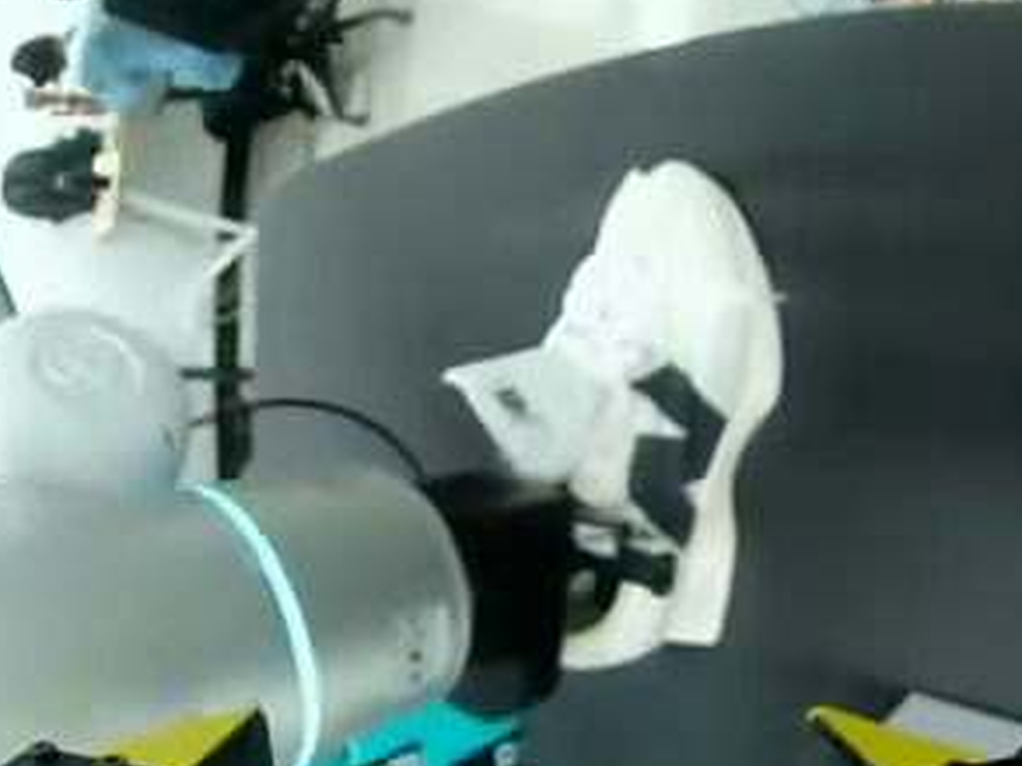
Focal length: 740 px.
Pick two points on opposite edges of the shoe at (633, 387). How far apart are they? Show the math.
True size: about 22.1 cm
Edges: (581, 263), (727, 612)
Size in the image = sqrt((727 - 581)^2 + (612 - 263)^2) = 378 px
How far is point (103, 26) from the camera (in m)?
1.609
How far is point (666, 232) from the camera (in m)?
0.383
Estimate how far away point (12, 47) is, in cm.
217.3
